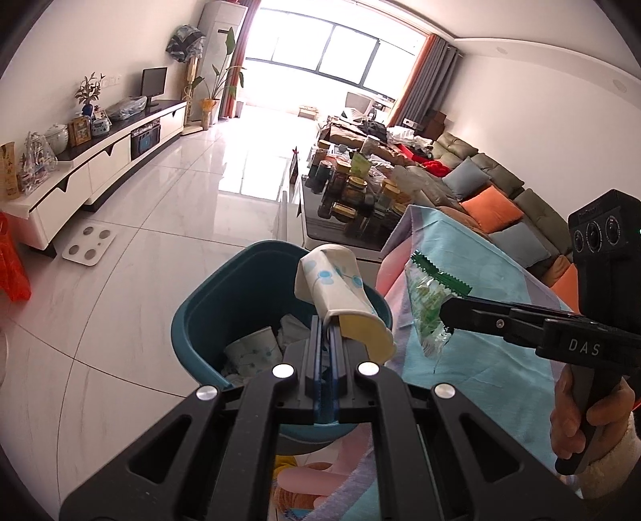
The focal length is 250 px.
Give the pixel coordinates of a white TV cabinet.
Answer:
[100, 160]

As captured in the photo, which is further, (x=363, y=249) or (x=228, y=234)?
(x=228, y=234)

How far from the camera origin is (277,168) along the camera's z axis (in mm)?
2098

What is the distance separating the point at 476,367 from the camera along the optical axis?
17.6cm

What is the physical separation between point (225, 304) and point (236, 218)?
124.3 centimetres

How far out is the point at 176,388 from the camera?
0.620 meters

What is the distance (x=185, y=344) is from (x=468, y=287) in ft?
0.704

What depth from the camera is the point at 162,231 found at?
1.105 meters

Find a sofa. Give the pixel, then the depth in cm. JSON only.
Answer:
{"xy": [501, 188], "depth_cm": 168.2}

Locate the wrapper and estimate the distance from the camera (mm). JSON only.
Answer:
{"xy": [429, 301], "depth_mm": 161}

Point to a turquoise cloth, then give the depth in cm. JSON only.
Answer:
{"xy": [496, 276], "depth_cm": 31.9}

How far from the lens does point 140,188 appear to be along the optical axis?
128.4 centimetres

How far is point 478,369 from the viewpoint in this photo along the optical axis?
175 mm

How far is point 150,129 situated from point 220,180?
2.506 feet

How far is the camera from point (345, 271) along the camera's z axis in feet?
0.540

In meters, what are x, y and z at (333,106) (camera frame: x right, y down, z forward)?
(0.200, -2.825, 3.964)

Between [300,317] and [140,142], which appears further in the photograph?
[140,142]

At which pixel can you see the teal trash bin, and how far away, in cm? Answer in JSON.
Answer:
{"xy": [224, 297], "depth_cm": 25.6}

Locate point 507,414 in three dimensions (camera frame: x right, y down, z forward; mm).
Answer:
(170, 145, 144)

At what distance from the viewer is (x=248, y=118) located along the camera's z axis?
122.91 inches

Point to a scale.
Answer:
[88, 245]

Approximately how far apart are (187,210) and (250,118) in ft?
8.584

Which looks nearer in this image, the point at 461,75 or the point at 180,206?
the point at 180,206
